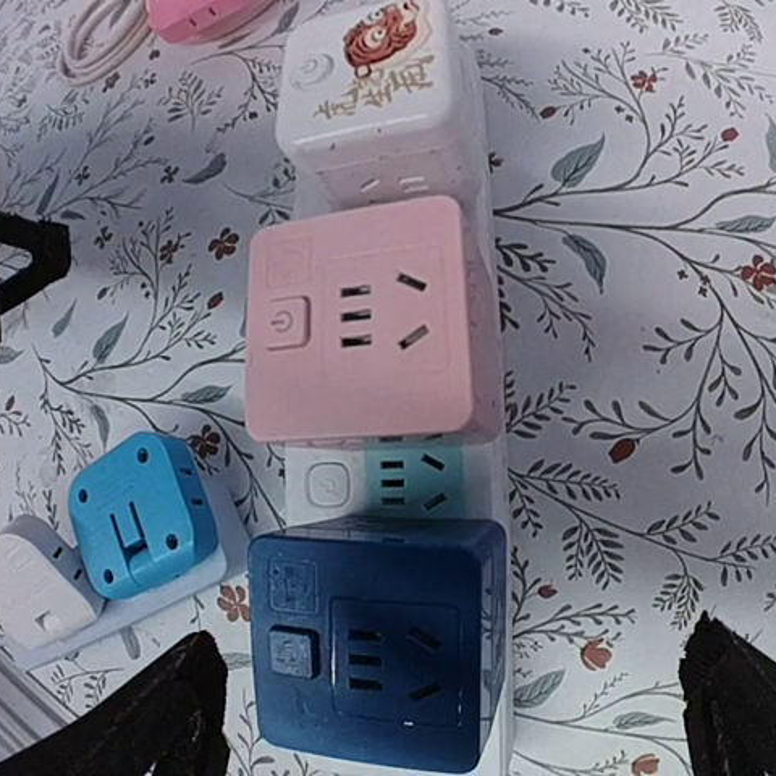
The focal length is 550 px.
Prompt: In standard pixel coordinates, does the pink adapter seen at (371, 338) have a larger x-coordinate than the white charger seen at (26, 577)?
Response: yes

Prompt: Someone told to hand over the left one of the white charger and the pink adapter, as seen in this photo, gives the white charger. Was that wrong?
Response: no

